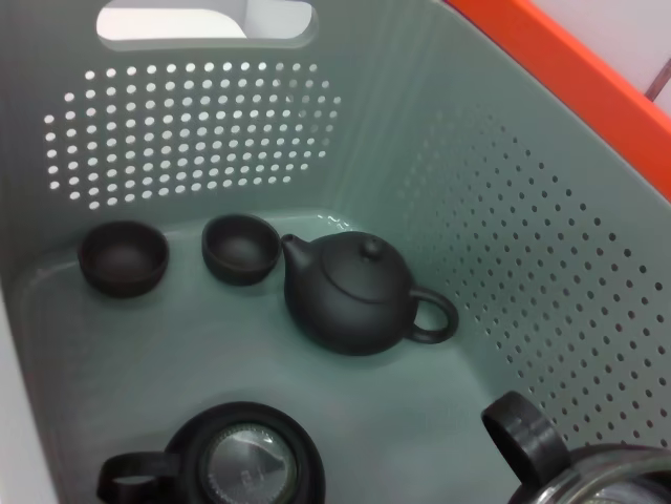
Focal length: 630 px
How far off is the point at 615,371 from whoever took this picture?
It's 12 in away.
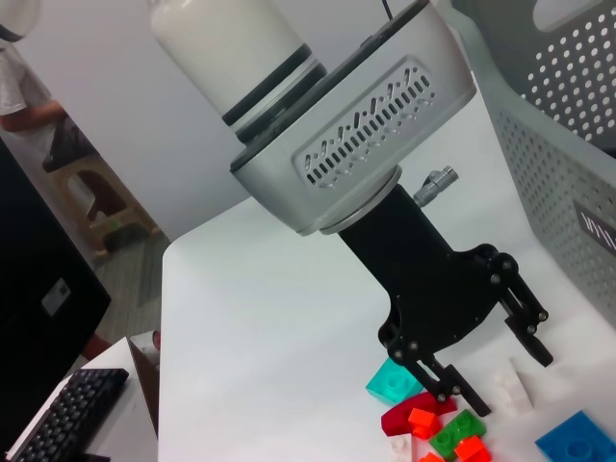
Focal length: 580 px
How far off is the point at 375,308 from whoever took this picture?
It's 19 in away.
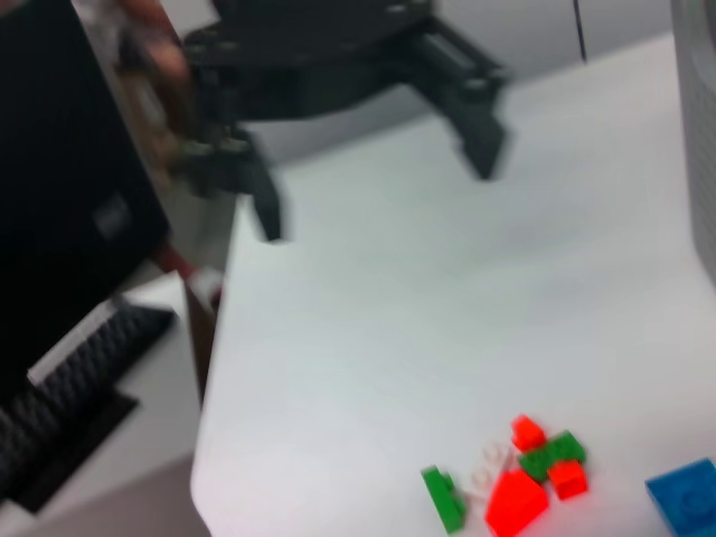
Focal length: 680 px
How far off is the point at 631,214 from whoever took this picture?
It's 19 in away.
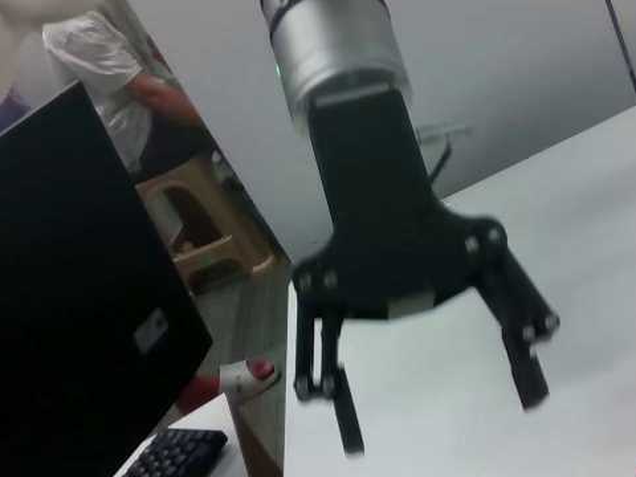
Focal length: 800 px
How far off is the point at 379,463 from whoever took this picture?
It's 20 in away.
